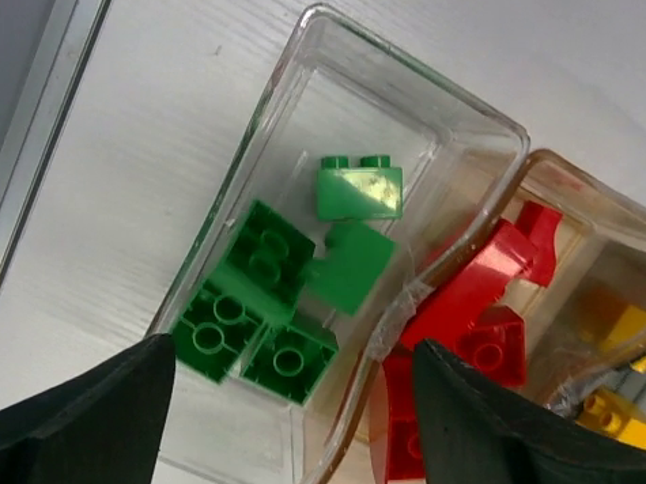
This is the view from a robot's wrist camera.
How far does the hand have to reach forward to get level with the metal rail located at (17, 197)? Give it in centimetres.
The metal rail located at (17, 197): 9.1 centimetres.
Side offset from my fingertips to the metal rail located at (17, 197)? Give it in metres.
About 0.120 metres left.
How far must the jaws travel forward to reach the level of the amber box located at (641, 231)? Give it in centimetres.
Approx. 5.4 centimetres.
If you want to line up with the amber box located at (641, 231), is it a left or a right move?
right
